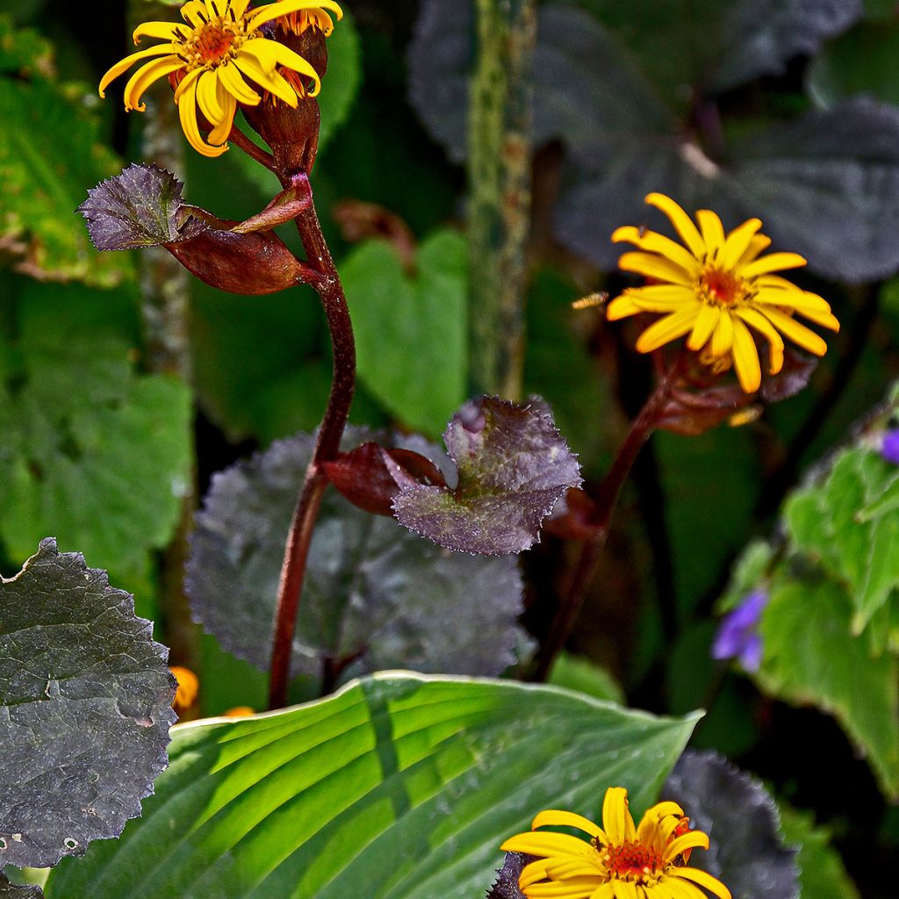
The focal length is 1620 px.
the branching stem at [320, 453] / the large green leaf at [411, 327] distance ... 32.2 cm
farther object (the branching stem at [320, 453] | the large green leaf at [411, 327]) ... the large green leaf
the surface at [17, 348] distance from viewpoint ... 64.7 cm
true distance the surface at [839, 112] to the surface at [866, 125] ... 1.5 cm
est. distance the surface at [17, 348] to the surface at [296, 180] ... 27.9 cm
more distant of the surface at [866, 125] / the surface at [296, 180] ... the surface at [866, 125]
estimated depth of the surface at [839, 112] ... 74.8 cm
